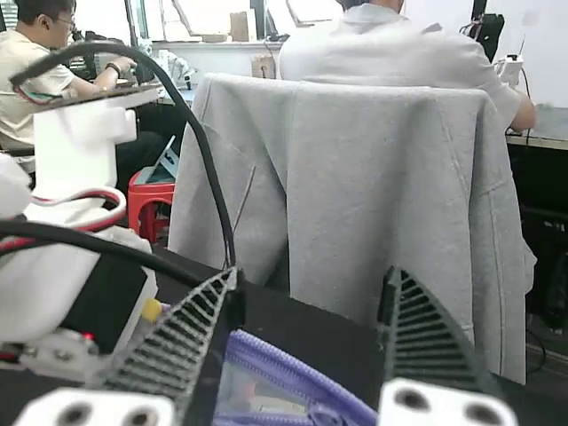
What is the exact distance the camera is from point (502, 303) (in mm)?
485

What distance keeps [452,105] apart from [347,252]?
8.72 inches

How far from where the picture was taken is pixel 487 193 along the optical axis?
467mm

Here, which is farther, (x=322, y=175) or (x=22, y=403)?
(x=322, y=175)

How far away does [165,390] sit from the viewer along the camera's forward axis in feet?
0.269

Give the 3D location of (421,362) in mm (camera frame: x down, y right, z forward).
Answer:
(33, 31, 87)

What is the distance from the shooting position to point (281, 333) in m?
0.419

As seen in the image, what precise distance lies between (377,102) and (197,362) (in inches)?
17.61

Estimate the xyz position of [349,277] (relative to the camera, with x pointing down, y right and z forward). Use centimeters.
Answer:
(9.2, 9.6, 55.3)

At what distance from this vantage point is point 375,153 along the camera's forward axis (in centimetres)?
49.4

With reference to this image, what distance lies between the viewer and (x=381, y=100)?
1.584 feet

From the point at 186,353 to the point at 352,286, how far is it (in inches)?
19.13

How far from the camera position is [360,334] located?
0.414 m

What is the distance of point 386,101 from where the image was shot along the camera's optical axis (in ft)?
1.574

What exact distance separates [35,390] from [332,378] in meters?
0.273

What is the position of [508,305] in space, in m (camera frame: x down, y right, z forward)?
(0.116, 0.278, 0.489)

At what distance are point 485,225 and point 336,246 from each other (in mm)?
181

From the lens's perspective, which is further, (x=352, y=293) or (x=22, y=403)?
(x=352, y=293)

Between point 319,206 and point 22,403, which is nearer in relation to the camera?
point 22,403

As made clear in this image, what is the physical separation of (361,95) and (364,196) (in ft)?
0.411

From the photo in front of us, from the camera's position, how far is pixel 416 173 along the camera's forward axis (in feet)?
1.570
